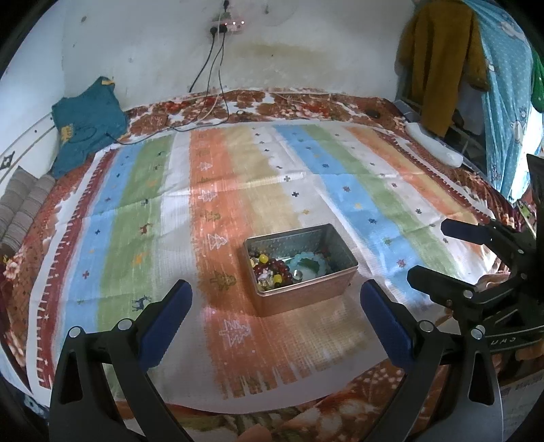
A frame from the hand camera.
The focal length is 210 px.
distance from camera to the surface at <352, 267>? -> around 10.6 in
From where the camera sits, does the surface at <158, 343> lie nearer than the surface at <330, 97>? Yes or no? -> yes
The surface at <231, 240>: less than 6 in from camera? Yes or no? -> no
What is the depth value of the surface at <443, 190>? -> around 23.1 in
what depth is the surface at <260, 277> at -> around 12.4 in
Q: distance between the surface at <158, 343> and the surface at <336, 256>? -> around 11.1 in
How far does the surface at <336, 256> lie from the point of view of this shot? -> around 12.2 in
